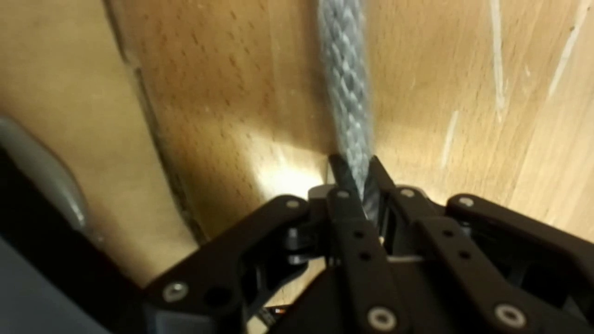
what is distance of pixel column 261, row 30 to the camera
roughly 132 mm

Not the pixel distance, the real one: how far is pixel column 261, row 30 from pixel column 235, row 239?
roughly 82 mm

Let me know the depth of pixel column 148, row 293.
roughly 78 mm

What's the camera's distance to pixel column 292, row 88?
roughly 145 mm

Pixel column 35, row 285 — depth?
roughly 84 mm

